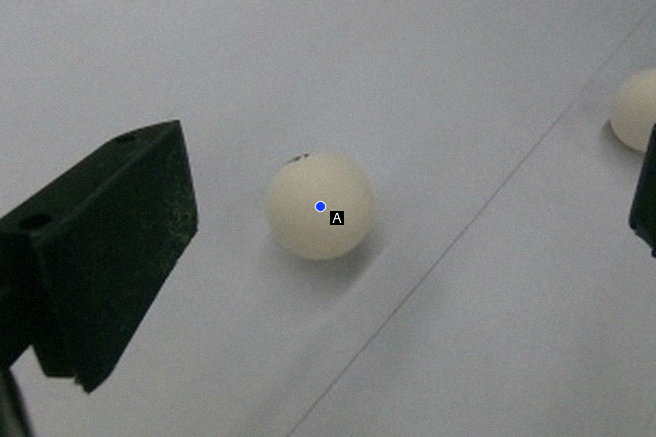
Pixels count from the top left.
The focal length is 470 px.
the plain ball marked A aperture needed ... 3.8 cm
